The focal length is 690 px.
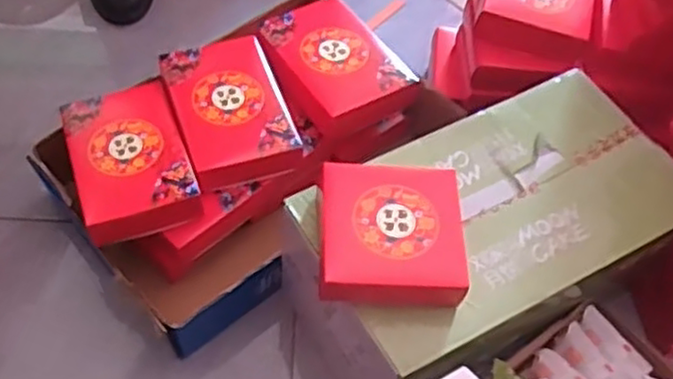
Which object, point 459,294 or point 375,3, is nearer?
point 459,294

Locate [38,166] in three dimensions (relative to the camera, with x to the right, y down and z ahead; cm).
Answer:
(-38.1, -3.0, 86.6)

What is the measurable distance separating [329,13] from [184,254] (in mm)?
400

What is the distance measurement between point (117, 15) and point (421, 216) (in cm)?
72.0

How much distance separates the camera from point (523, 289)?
67.7 centimetres

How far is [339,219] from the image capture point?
2.126 feet

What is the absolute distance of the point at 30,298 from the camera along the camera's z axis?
0.836 m

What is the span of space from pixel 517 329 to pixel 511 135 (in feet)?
0.687

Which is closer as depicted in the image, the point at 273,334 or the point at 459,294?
the point at 459,294

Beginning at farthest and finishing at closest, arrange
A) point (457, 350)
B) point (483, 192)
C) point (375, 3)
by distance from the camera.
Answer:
1. point (375, 3)
2. point (483, 192)
3. point (457, 350)

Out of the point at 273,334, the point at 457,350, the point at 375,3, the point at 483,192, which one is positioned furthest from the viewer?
the point at 375,3

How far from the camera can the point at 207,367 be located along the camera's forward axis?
0.813 meters

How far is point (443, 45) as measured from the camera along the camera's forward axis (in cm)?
103.3

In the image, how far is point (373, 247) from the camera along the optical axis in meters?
0.631

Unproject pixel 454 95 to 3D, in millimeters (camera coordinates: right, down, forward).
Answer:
(164, -131, 1007)

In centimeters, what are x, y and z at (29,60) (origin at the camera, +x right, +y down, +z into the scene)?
(-49.7, -20.8, 110.9)

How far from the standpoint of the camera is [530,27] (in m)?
0.883

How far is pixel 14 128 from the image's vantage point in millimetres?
1104

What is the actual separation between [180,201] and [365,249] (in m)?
0.254

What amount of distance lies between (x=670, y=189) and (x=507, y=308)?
0.805 ft

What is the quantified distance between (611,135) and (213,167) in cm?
44.4

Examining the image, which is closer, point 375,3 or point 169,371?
point 169,371

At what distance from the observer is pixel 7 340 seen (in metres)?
0.807
